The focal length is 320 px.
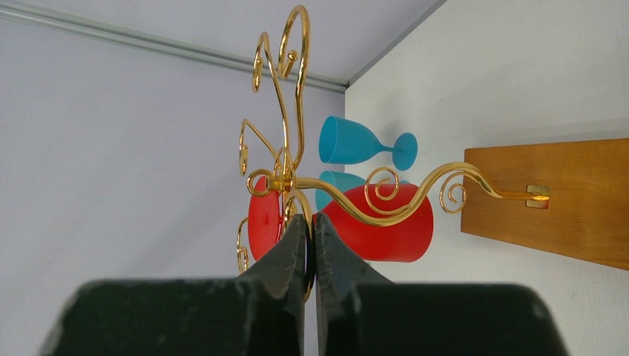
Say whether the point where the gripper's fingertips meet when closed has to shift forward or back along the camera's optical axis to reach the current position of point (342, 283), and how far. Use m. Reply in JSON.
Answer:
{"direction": "back", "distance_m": 0.077}

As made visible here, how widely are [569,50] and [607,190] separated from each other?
173 millimetres

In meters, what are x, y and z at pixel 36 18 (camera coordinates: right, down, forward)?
(-0.585, -0.342, 0.667)

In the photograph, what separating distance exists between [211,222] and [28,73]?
1.590 ft

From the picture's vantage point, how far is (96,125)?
68.7 cm

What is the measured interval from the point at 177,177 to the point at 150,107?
174mm

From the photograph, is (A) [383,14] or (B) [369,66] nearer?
(A) [383,14]

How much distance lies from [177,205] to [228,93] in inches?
11.79

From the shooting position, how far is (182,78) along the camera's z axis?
0.765m

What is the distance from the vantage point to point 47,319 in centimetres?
60.5

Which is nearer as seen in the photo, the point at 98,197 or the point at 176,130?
the point at 98,197

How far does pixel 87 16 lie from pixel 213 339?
0.884 m

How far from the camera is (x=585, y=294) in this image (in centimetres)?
32.8

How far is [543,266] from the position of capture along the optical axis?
36.9cm

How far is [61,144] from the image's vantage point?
0.660 meters

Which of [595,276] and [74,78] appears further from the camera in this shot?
[74,78]

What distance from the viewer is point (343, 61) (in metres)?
0.794

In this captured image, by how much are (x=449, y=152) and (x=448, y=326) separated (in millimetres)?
533

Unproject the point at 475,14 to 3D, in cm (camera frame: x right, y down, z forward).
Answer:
(25.1, -26.1, 49.7)

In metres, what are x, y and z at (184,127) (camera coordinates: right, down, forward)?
(-0.308, -0.126, 0.750)

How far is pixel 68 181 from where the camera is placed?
0.654m

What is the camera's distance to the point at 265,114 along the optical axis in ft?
2.704

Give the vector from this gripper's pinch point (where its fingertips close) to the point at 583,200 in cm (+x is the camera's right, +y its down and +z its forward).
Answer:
(27.3, 0.2, 17.1)

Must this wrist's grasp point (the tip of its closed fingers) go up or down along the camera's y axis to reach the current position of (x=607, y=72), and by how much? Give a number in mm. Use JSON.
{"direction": "up", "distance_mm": 131}

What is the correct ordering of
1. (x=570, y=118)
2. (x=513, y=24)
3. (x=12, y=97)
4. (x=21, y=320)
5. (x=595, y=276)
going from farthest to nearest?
1. (x=12, y=97)
2. (x=21, y=320)
3. (x=513, y=24)
4. (x=570, y=118)
5. (x=595, y=276)

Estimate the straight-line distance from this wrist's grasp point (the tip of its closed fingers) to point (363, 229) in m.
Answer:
0.156

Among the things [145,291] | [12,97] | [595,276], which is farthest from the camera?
[12,97]
